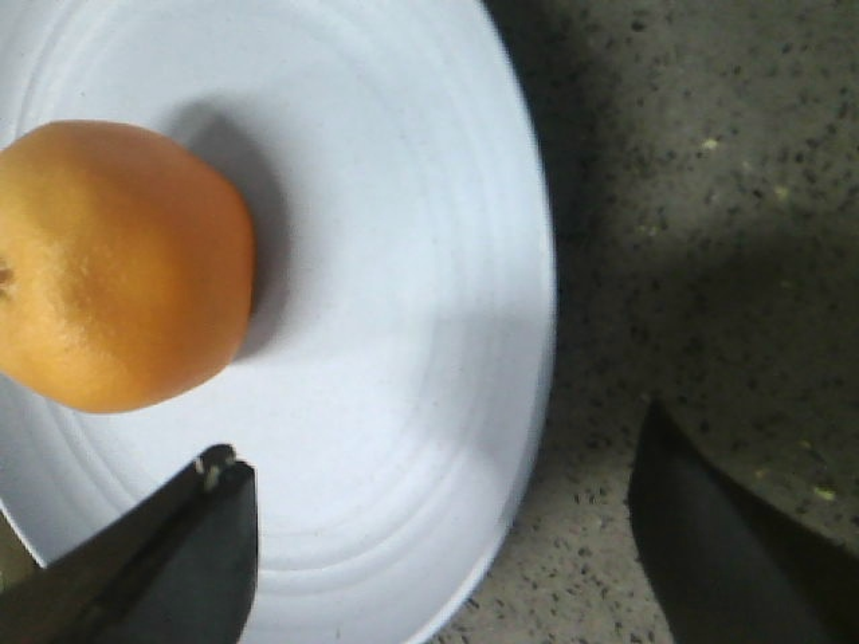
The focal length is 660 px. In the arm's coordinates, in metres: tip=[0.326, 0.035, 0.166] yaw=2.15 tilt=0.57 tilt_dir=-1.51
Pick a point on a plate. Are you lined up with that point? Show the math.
Plate: pixel (380, 396)
Going straight down, the gripper lands at: (501, 447)
Gap right in the picture ≈ -0.045 m
Gap up in the picture ≈ 0.003 m
Picture right, in the arm's axes = (cos(yaw), sin(yaw)) = (cos(2.15), sin(2.15)) = (-0.547, 0.837)
Picture up, in the arm's axes = (-sin(yaw), cos(yaw)) = (-0.837, -0.547)
Move = gap right × picture right + gap up × picture up = -0.045 × (-0.547, 0.837) + 0.003 × (-0.837, -0.547) = (0.022, -0.039) m
Target = tip + move = (0.326, 0.035) + (0.022, -0.039) = (0.348, -0.004) m
Distance to move = √(0.022² + (-0.039)²) = 0.045 m
Lined up (within 0.02 m)? 0.045 ≥ 0.02, so no
